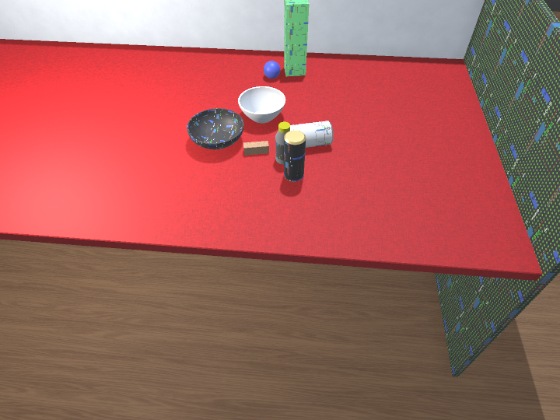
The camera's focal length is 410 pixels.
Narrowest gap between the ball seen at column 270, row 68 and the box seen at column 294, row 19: 2 cm
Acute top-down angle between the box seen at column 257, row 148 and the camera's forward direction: 84°
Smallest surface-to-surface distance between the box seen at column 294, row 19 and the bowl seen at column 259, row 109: 16 cm
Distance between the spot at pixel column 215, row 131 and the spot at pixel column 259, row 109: 17 cm
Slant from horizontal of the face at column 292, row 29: 90°
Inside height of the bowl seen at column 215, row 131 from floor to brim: 5 cm
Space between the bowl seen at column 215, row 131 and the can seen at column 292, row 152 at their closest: 16 cm
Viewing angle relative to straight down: 40°
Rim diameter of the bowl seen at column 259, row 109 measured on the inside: 13 cm
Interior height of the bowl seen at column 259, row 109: 6 cm
